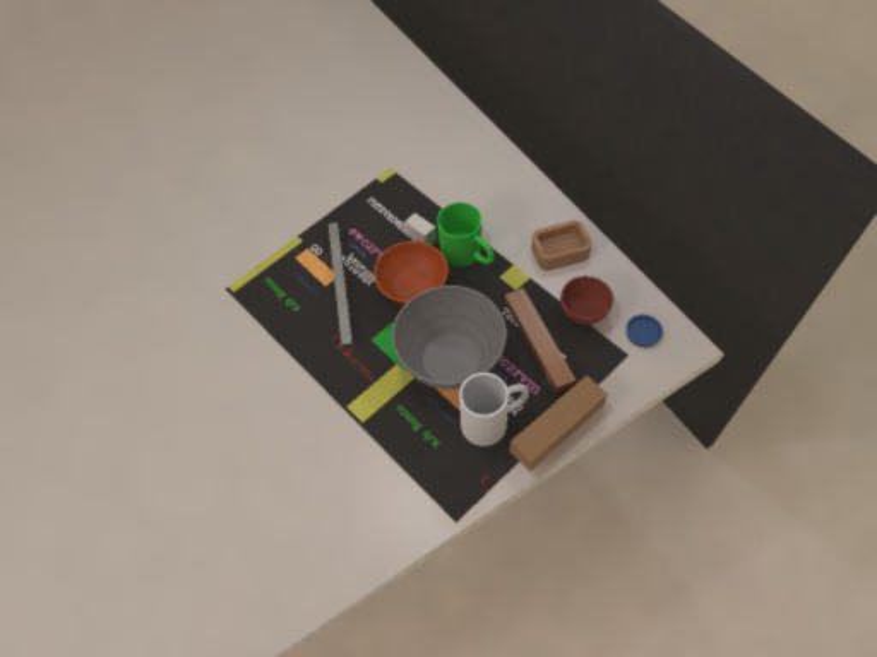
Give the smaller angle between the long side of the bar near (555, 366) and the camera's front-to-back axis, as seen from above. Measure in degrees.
18°

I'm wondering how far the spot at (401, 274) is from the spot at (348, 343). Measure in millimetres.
161 mm

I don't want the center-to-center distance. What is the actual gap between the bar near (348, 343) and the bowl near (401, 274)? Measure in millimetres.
57 mm

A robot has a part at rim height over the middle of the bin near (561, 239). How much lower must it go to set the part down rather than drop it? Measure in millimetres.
24 mm

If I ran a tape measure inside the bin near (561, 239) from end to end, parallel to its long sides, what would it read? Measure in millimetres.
75 mm

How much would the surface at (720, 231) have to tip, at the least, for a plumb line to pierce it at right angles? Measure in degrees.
90°

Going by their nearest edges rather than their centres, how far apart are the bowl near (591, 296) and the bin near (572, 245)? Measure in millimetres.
55 mm

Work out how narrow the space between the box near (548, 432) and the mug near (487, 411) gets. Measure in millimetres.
23 mm

